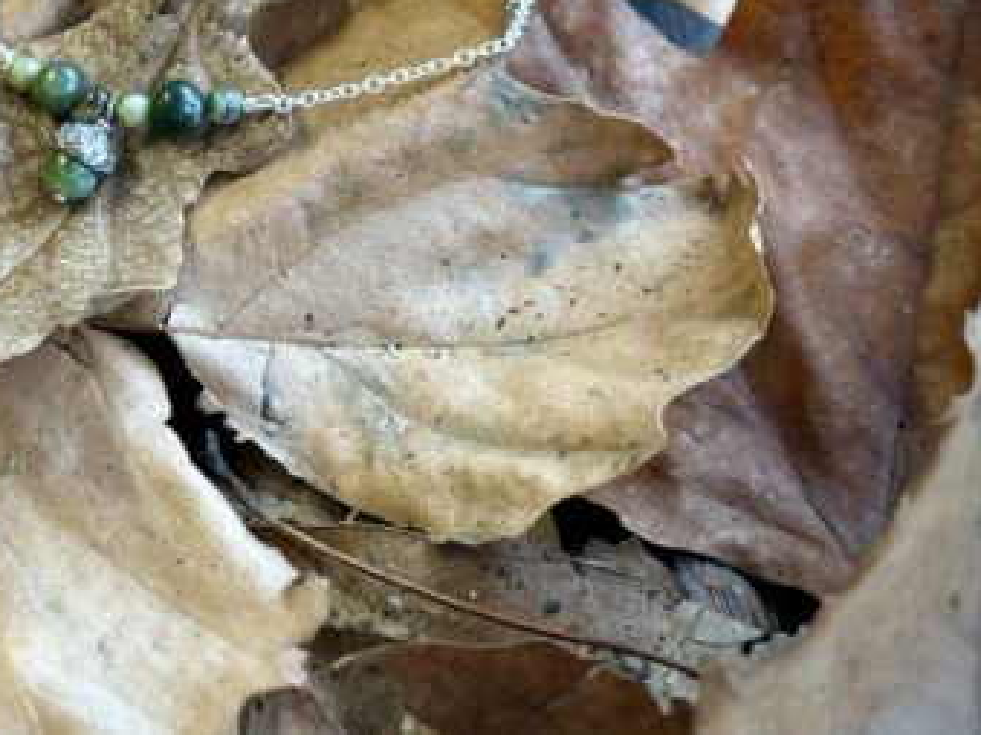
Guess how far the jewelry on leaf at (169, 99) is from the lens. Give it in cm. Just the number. 29.3
